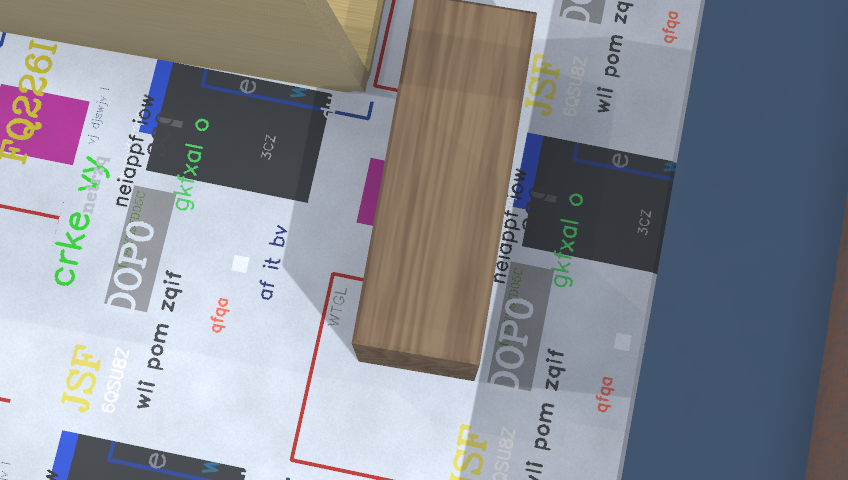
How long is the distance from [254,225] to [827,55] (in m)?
0.885

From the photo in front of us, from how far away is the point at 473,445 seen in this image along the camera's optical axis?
55.1 cm

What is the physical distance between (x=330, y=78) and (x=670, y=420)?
0.782 metres

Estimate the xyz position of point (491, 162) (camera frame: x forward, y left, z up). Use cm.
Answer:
(51.4, -2.5, 2.8)

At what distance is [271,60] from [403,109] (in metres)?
0.051

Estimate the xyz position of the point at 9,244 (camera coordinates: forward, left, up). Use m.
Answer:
(0.567, 0.166, -0.002)

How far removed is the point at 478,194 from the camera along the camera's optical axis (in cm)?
51.2

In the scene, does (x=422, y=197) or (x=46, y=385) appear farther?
(x=46, y=385)

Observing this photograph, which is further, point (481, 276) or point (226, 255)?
point (226, 255)

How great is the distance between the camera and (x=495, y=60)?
522mm

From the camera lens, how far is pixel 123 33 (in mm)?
514

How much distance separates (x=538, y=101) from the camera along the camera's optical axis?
0.579 metres

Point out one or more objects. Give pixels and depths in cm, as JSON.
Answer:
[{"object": "block", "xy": [444, 188], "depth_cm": 51.2}]

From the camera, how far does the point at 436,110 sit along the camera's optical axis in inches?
20.41

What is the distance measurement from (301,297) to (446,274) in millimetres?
81

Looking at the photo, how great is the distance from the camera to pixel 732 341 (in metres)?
1.261

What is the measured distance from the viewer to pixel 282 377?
55.6 centimetres

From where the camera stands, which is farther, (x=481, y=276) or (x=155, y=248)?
(x=155, y=248)
